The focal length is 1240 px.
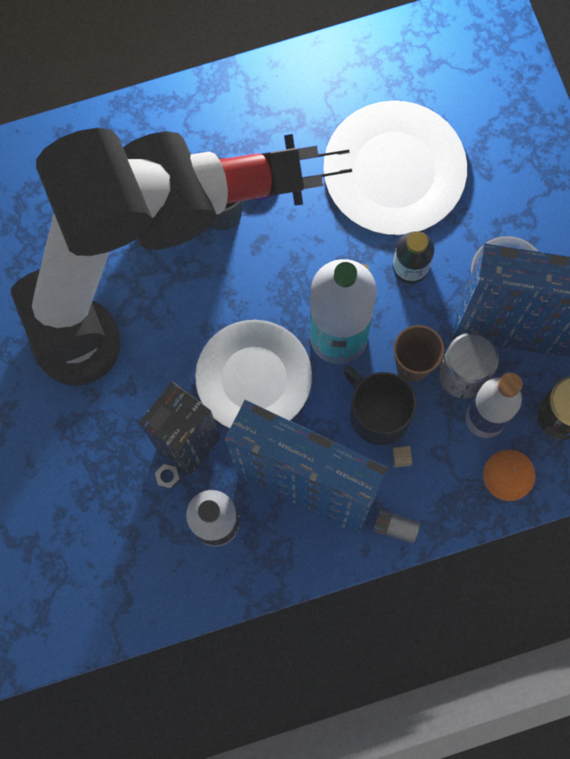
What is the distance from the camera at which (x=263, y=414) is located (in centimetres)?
154.0

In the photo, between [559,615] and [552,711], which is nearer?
[552,711]

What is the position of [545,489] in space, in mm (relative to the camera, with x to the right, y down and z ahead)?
(383, 162, 1823)

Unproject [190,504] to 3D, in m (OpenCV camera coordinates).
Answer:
(-0.132, 0.174, 1.724)

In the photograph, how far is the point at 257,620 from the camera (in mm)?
2548

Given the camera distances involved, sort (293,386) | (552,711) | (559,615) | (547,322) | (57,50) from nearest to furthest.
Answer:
(552,711), (547,322), (293,386), (559,615), (57,50)

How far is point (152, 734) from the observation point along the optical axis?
249.9 cm

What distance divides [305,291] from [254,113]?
30.6 centimetres

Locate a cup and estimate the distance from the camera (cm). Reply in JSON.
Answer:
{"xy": [417, 352], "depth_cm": 186.9}

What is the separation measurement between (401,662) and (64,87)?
1479 millimetres

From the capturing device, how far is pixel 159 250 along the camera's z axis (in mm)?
1916

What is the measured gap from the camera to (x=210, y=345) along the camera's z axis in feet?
6.11

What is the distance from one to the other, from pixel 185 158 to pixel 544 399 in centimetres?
65.5

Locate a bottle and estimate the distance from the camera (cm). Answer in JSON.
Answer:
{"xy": [341, 310], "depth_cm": 162.8}

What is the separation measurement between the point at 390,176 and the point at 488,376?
382 millimetres

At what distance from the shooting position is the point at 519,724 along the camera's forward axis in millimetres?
1282

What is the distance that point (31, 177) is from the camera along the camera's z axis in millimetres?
1947

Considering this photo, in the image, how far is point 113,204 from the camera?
4.421ft

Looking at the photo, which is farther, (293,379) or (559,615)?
(559,615)
